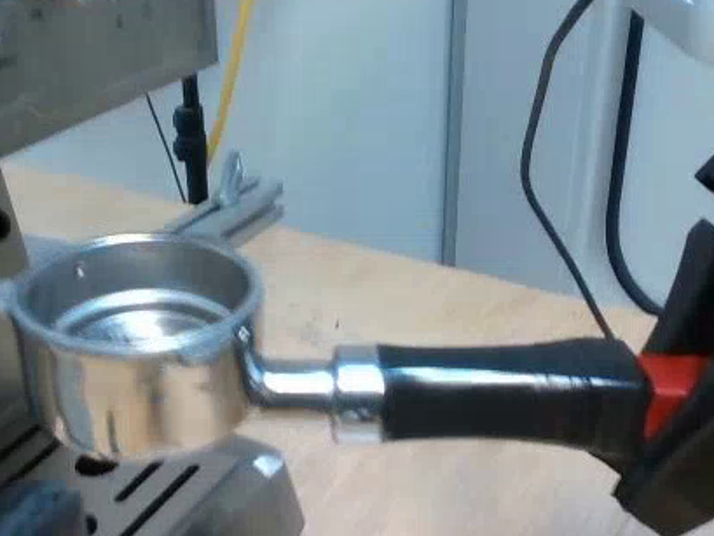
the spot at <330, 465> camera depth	54.1 centimeters
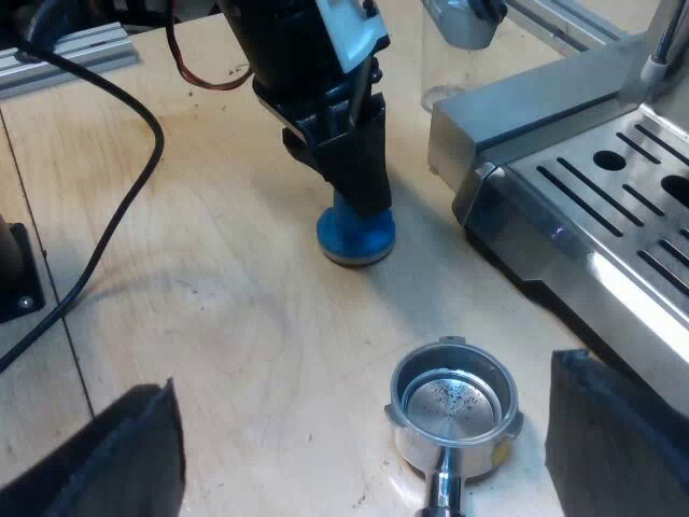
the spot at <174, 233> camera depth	43.8 centimeters
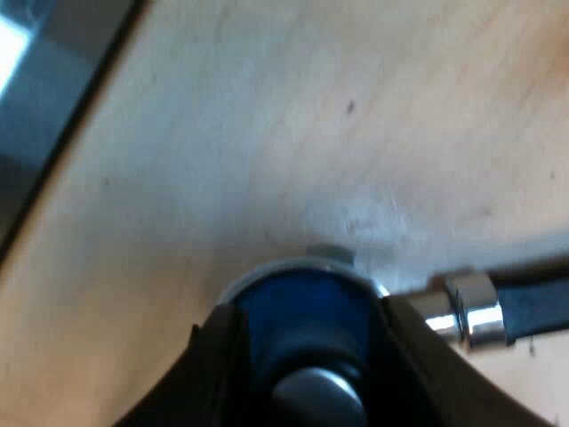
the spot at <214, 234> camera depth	18.0 centimeters
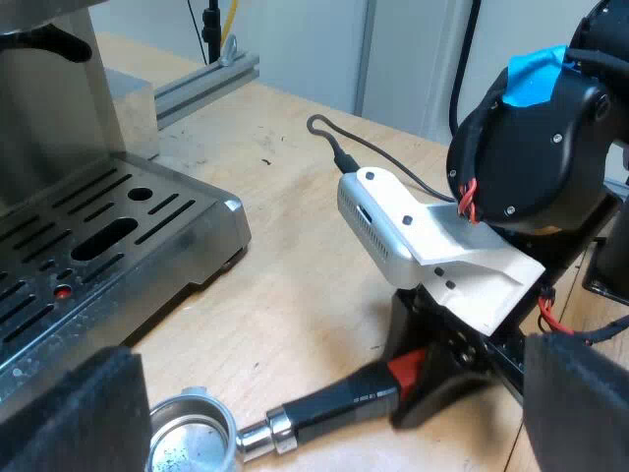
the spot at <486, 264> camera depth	29.8 centimeters
